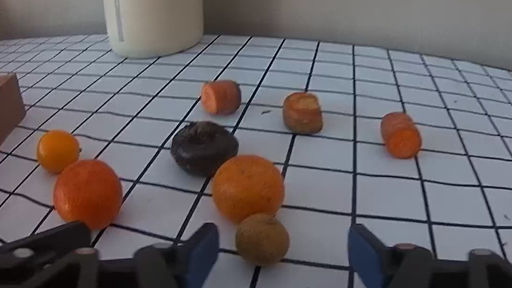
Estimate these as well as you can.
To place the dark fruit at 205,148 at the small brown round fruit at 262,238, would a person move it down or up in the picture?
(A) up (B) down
B
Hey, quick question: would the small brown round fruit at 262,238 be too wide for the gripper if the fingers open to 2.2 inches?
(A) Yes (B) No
B
